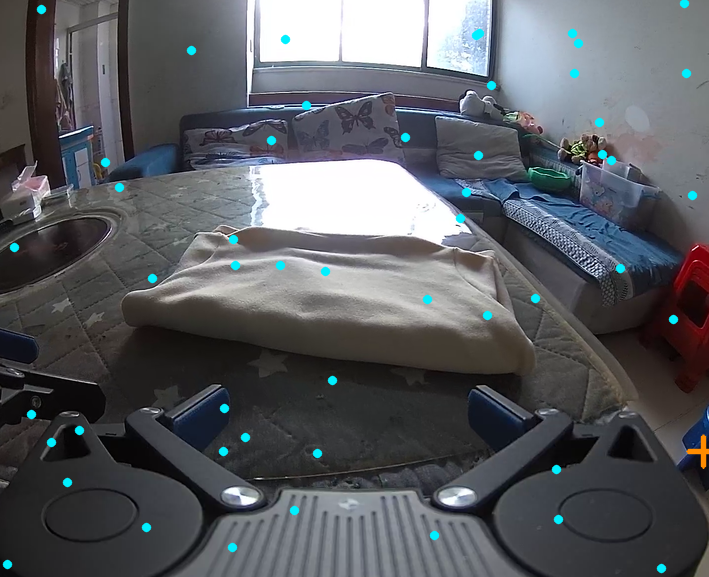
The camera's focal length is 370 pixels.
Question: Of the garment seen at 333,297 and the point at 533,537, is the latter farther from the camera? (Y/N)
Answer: N

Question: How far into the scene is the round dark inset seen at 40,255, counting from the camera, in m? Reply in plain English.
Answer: The camera is 0.38 m from the round dark inset seen at 40,255.

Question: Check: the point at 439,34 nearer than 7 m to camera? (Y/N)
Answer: Y

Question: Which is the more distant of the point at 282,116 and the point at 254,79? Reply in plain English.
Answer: Farther: the point at 254,79

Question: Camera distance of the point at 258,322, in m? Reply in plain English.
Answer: Depth: 0.23 m.

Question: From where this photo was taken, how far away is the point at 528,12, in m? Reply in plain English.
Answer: Close to 2.15 m.

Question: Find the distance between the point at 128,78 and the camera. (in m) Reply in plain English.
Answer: It's 1.79 m away.

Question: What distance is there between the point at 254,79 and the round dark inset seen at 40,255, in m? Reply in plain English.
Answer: approx 2.71 m

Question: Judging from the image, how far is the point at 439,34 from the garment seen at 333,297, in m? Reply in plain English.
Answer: Just about 3.41 m.

